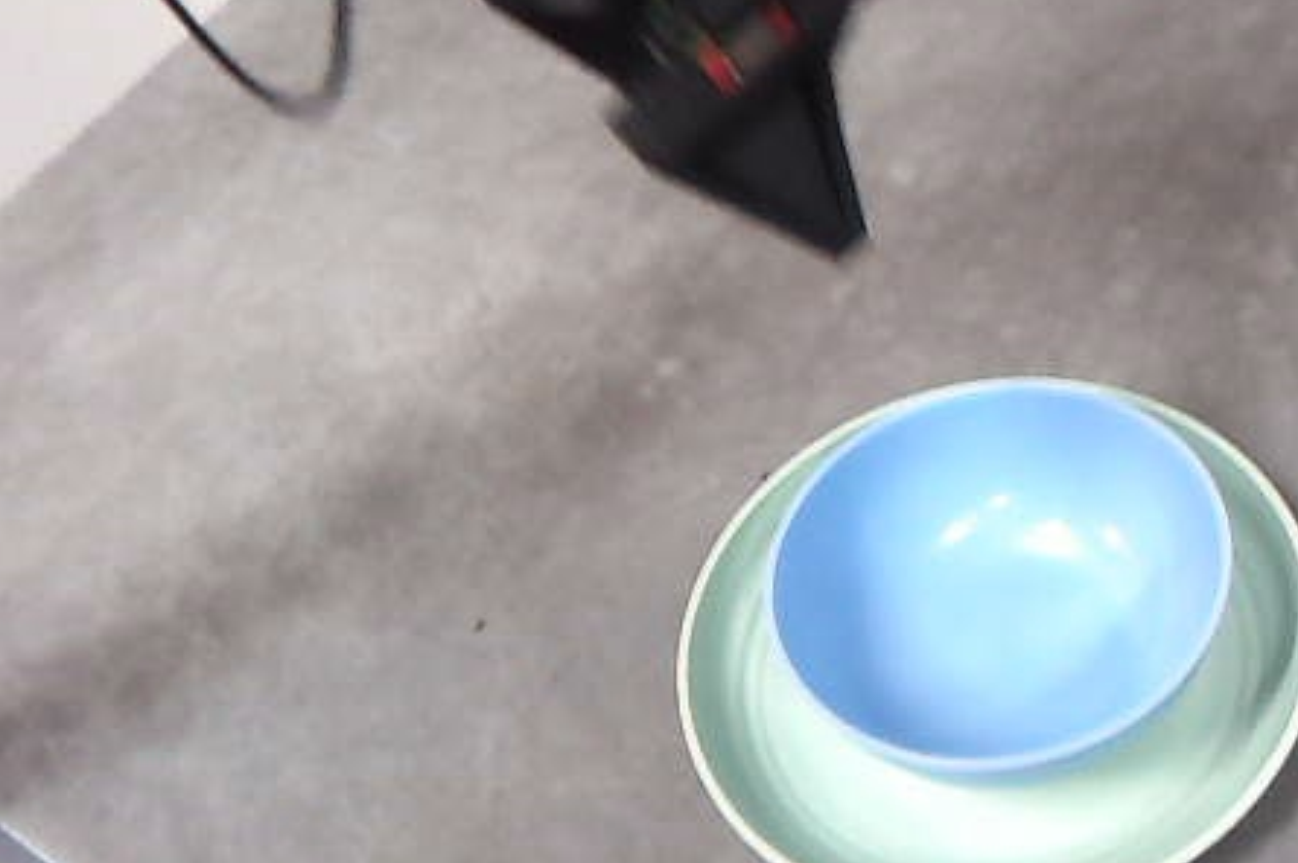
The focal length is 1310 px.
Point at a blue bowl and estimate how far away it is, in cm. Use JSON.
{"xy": [1001, 575], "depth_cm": 44.4}
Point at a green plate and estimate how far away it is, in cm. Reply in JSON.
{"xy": [896, 844], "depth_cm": 39.9}
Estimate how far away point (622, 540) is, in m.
0.498
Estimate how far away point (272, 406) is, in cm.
59.7
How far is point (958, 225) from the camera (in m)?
0.544
